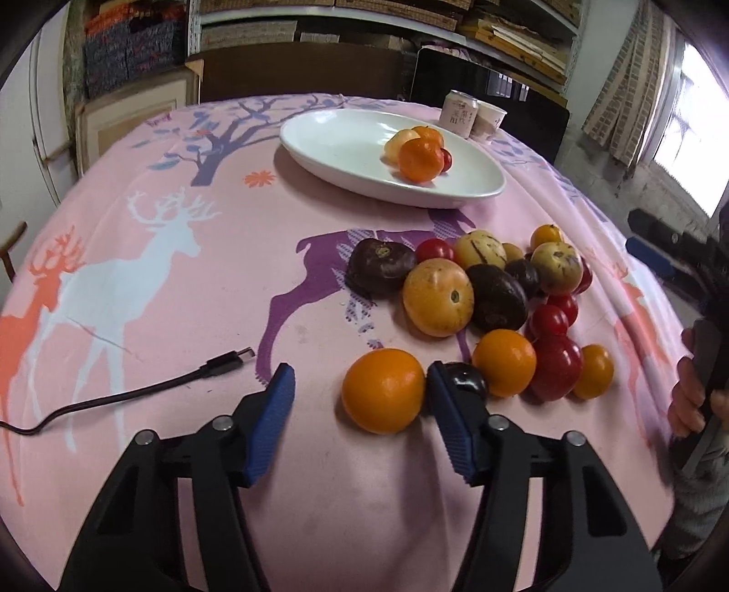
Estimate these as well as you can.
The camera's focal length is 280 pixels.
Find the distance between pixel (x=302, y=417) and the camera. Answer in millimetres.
Looks like 121 millimetres.
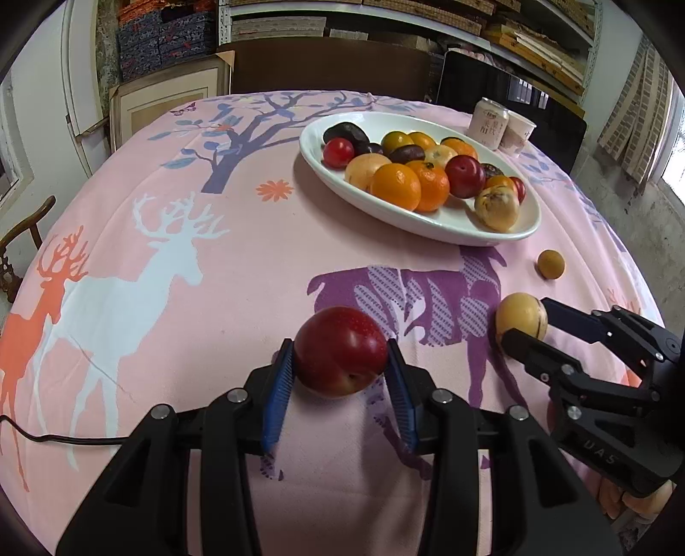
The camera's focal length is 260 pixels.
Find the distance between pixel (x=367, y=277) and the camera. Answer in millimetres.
Looks like 171 millimetres.
